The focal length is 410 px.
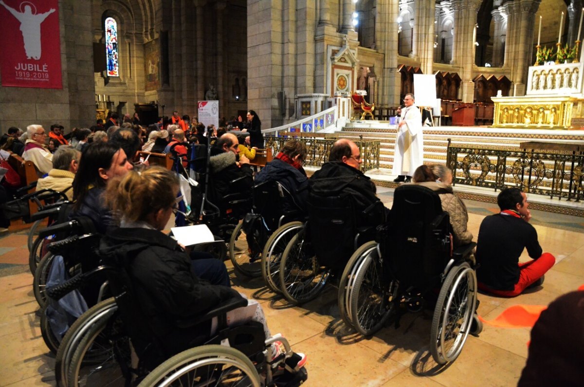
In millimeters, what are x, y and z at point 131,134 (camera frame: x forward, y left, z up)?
(4598, 1783, 660)

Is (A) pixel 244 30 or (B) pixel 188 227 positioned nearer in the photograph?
(B) pixel 188 227

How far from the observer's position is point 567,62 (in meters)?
13.8

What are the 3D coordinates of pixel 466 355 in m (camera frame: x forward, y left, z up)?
(2.86, -1.21, -1.12)

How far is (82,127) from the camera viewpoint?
1261cm

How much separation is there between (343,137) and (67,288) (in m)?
11.9

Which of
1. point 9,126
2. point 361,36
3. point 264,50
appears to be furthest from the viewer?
point 361,36

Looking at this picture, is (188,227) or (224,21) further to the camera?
(224,21)

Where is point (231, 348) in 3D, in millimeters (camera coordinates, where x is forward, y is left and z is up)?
(1889, 275, -709)

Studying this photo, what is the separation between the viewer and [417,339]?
10.1 feet

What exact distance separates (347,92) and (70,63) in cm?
960

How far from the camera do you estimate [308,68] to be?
15086mm

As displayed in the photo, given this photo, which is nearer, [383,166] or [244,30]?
[383,166]

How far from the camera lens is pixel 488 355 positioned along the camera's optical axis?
2.86m

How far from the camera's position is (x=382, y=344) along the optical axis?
9.87 ft

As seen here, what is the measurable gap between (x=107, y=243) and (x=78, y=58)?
12567 mm

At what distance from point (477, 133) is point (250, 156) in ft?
24.3

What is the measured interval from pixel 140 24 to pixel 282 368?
31553 mm

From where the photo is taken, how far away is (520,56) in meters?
25.2

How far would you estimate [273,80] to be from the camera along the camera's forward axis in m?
15.3

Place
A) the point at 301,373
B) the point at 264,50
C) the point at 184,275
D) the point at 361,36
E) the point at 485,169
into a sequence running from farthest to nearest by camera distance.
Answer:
the point at 361,36
the point at 264,50
the point at 485,169
the point at 301,373
the point at 184,275

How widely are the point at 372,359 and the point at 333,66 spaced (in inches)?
543

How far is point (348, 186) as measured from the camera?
10.5 feet
